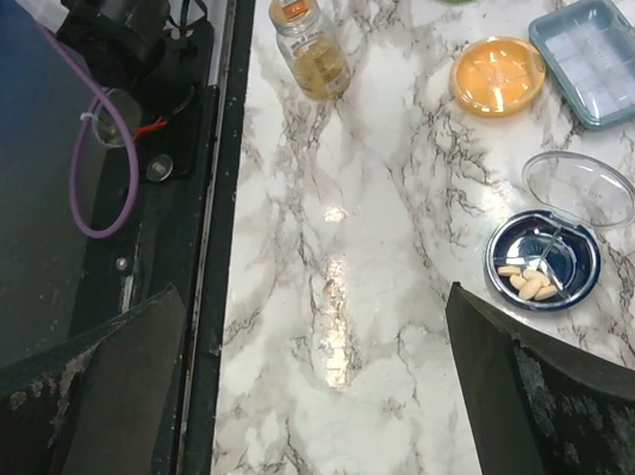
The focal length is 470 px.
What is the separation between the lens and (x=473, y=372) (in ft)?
0.403

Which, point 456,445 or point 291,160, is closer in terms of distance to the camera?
point 456,445

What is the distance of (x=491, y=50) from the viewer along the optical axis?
0.393 meters

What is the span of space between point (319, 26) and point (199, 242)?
21.6cm

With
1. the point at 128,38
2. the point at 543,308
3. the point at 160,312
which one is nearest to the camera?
the point at 160,312

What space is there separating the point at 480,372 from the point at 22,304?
488mm

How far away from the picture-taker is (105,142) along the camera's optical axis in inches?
20.29

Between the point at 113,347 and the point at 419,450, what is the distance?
0.882ft

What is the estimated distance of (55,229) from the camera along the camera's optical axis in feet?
1.618

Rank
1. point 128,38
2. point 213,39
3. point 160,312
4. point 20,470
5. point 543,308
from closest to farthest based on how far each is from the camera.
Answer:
1. point 20,470
2. point 160,312
3. point 543,308
4. point 128,38
5. point 213,39

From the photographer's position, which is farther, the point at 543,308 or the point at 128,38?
the point at 128,38

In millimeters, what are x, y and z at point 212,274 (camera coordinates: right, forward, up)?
(-94, 422, -33)

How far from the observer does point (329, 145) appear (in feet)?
1.403

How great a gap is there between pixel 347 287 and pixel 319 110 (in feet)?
0.582

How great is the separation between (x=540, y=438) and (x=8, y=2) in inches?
33.85

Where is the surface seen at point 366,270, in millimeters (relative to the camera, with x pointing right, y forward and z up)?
(39, 374, -27)

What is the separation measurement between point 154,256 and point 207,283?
0.213 ft

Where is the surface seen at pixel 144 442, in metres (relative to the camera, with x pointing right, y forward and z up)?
(-0.045, 0.121, -0.053)

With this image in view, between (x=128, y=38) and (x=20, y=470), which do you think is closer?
(x=20, y=470)

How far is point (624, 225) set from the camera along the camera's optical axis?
1.065ft

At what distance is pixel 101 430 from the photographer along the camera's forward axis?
9.9cm

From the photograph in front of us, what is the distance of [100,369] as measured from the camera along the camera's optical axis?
0.324 feet

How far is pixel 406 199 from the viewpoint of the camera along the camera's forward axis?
38.5 cm
